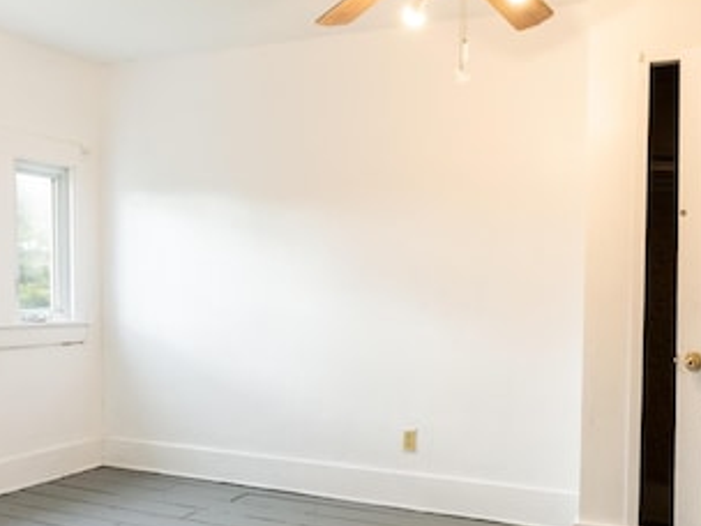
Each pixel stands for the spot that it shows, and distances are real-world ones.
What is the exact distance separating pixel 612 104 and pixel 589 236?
53cm

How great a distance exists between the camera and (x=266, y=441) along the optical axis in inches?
151

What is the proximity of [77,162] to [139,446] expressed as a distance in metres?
1.75

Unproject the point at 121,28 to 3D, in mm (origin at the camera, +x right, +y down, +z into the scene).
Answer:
(-1148, -1196, 3796)

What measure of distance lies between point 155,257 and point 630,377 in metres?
2.92

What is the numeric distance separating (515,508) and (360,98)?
2.25 m

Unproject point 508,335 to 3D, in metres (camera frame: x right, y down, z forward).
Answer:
(0.78, 0.36, 3.15)

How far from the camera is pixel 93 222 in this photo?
4.43m

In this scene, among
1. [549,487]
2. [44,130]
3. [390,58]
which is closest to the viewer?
[549,487]

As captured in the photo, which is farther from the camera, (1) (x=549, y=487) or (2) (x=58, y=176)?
(2) (x=58, y=176)

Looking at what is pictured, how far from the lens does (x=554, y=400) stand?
3.01m

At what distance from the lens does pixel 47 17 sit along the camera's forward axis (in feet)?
12.1

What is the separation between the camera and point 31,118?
4.10 metres

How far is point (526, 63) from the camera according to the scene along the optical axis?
3.15 m

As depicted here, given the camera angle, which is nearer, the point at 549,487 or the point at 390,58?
the point at 549,487

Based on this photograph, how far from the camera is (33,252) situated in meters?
4.27

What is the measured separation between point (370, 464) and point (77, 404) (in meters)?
1.91

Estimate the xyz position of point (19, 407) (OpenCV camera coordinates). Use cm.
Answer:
(-180, 82, 397)

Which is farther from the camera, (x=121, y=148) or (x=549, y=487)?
(x=121, y=148)

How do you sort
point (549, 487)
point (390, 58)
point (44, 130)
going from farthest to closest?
1. point (44, 130)
2. point (390, 58)
3. point (549, 487)

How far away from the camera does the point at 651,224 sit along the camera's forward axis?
3283mm

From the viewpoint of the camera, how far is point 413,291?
3.42m

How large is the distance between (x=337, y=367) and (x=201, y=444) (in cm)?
104
